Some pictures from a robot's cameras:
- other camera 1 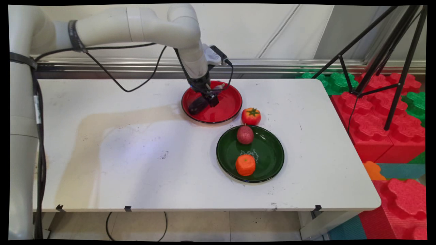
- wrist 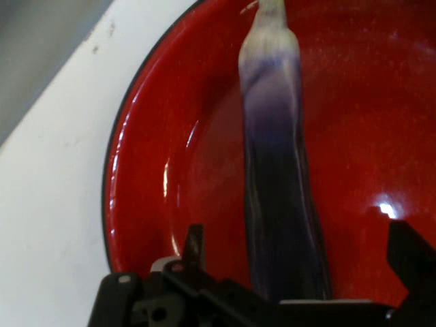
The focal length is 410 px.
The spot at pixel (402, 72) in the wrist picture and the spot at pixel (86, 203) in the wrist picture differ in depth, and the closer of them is the spot at pixel (402, 72) in the wrist picture.
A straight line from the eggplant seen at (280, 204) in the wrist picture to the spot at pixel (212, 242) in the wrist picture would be 52 mm long.
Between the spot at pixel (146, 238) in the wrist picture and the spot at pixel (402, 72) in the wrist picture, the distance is 163 mm.
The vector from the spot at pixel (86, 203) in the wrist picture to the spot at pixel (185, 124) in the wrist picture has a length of 79 mm.
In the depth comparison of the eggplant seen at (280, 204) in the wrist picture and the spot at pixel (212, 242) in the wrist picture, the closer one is the eggplant seen at (280, 204) in the wrist picture.
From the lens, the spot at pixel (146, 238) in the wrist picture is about 228 mm away.
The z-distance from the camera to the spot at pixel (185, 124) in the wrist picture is 237 mm.
